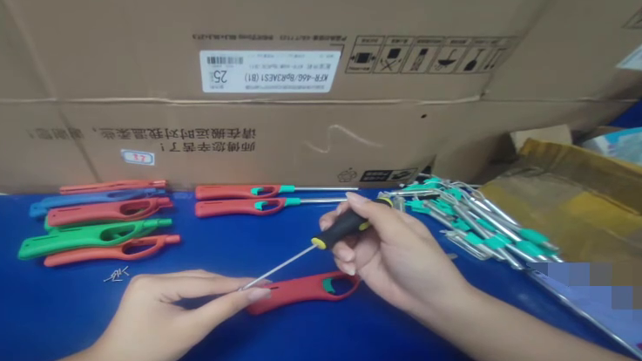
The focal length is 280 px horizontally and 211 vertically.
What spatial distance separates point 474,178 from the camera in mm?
587

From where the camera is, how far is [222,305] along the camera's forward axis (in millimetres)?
167

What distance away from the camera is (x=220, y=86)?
0.331m

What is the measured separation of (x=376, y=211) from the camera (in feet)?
0.748

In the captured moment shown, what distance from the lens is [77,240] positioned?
240 mm

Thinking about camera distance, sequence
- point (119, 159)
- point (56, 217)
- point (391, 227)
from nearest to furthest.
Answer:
1. point (391, 227)
2. point (56, 217)
3. point (119, 159)

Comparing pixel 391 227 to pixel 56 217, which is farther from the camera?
pixel 56 217

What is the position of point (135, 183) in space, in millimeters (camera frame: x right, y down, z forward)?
(-270, -2, 370)

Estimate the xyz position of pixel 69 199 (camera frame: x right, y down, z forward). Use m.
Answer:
(-0.332, 0.023, 0.305)

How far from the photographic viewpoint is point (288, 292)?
259 mm

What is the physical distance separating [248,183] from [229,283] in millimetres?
284

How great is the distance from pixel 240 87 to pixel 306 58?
0.076m

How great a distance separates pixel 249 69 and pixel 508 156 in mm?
447

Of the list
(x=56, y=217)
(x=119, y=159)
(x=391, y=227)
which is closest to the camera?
(x=391, y=227)

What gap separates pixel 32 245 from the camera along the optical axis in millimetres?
220

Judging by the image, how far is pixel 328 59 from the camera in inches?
13.77

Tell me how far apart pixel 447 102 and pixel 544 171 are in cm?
17.5

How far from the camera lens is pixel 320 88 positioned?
36.9 centimetres

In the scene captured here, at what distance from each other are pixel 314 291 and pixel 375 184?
0.295 metres

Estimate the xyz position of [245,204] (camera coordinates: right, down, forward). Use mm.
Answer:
(-106, 42, 393)

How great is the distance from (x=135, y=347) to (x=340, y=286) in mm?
211

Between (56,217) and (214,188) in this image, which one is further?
(214,188)
